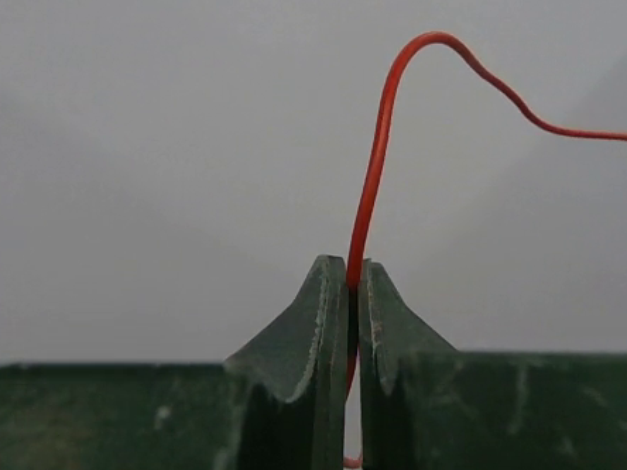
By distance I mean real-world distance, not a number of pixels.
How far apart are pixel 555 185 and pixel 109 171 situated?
391mm

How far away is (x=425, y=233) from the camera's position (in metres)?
0.501

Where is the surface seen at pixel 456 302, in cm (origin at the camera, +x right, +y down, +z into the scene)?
(13.7, 6.5, 52.5)

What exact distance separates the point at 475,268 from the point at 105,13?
0.378 meters

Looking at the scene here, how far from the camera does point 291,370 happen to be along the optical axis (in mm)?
77

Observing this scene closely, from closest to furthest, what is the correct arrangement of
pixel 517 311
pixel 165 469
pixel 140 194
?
1. pixel 165 469
2. pixel 140 194
3. pixel 517 311

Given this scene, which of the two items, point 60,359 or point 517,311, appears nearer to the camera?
point 60,359

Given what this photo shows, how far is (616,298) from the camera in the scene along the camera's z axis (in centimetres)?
54.7

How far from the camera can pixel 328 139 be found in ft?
1.520

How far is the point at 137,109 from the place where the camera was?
1.435 ft

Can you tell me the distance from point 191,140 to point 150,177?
0.146 ft

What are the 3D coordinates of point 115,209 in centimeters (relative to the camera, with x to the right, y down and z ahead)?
(-15.9, -2.1, 46.1)

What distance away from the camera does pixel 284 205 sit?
0.477 meters

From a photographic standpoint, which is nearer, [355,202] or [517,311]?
[355,202]

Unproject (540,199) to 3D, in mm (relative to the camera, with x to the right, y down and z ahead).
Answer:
(213, -33, 504)

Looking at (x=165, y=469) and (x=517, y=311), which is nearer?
(x=165, y=469)

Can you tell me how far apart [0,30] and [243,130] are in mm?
185

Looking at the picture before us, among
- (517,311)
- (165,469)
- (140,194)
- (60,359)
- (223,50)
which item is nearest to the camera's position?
(165,469)

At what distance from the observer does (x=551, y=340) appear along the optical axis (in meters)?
0.552

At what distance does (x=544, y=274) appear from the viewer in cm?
52.9

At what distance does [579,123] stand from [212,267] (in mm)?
354

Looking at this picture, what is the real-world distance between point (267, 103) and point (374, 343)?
38.3 cm

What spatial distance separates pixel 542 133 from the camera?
1.585 ft
